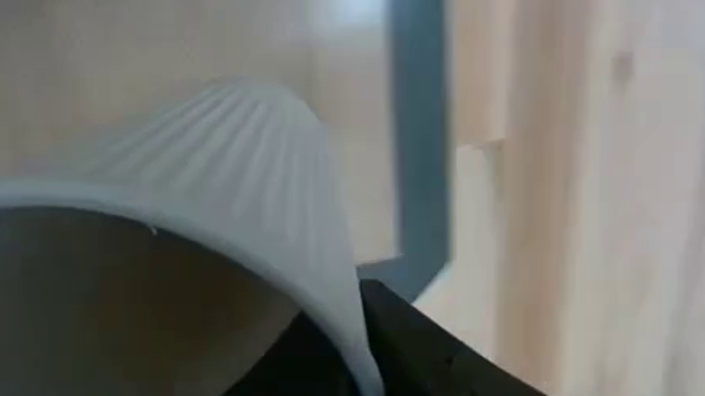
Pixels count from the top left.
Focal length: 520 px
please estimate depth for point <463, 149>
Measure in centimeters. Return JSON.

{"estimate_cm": 24}

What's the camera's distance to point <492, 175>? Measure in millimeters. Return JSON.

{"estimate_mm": 245}

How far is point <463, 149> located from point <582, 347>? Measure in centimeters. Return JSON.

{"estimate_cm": 14}

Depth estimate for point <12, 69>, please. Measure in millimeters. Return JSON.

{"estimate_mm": 180}

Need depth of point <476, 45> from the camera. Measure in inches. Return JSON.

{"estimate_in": 9}

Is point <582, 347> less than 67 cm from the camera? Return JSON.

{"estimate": true}

